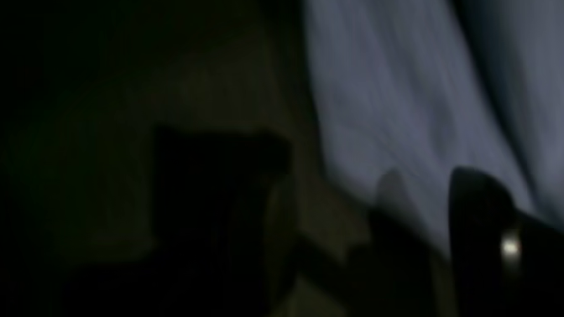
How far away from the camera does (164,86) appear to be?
134 mm

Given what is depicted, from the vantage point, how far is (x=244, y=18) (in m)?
0.144

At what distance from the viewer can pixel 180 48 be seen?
0.137 meters

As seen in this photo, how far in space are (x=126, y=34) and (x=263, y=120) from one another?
41mm

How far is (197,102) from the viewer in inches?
5.33

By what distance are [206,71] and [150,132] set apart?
0.023 meters

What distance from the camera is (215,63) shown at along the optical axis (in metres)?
0.139

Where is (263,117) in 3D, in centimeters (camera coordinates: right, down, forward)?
(-0.4, -1.2, 14.0)

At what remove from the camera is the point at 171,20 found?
0.453 feet

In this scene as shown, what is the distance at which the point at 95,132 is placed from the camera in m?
0.127

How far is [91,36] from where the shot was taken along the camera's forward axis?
13.2cm

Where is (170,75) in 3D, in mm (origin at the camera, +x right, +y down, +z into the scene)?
(-29, -22, 135)

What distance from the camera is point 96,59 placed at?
131 millimetres

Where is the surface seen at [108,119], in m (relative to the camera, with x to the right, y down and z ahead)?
(-0.043, -0.009, 0.129)
